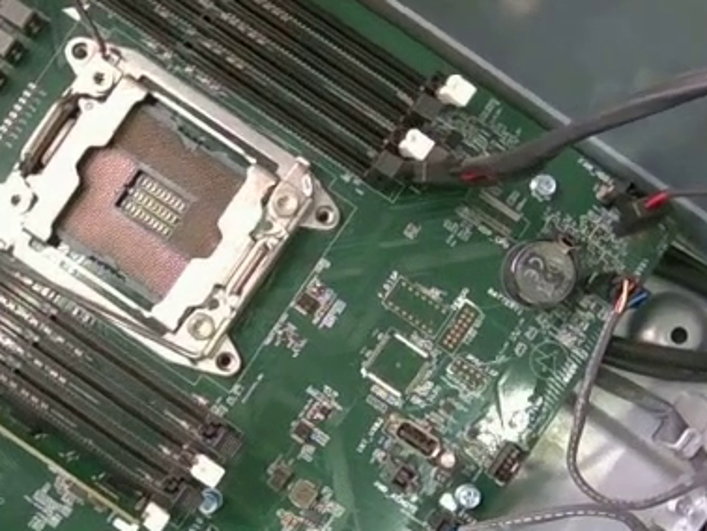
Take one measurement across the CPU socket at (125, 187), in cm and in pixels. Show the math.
Physical span ≈ 8.4 cm
Edge pixels: (39, 128), (261, 279)
Apparent span = √((261 - 39)² + (279 - 128)²) = 268 px
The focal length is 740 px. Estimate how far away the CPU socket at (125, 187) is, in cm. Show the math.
Distance = focal length · physical span / apparent span = 740 · 8.4 / 268 = 23.2 cm
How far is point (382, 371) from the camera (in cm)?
23.5
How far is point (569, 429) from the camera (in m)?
0.242
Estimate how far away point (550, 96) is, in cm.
22.3
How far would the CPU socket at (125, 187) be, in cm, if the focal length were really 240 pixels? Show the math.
Distance = focal length · physical span / apparent span = 240 · 8.4 / 268 = 7.5 cm
